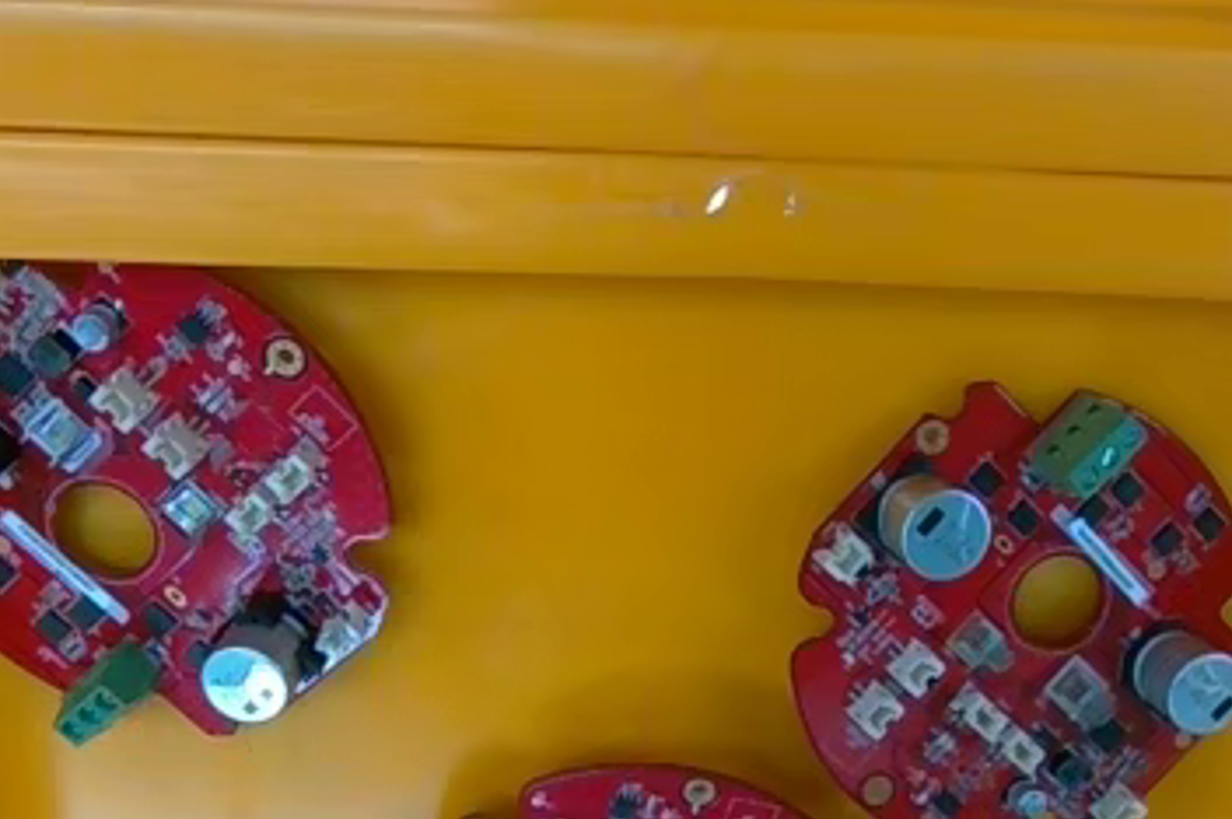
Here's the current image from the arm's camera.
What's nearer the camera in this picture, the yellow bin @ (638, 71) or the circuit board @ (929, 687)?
The yellow bin is closer to the camera.
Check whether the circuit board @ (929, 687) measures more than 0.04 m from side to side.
Yes
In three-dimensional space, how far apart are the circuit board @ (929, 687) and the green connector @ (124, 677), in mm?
Around 149 mm, point to point.
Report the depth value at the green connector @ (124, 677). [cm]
I'd say 25.0 cm.
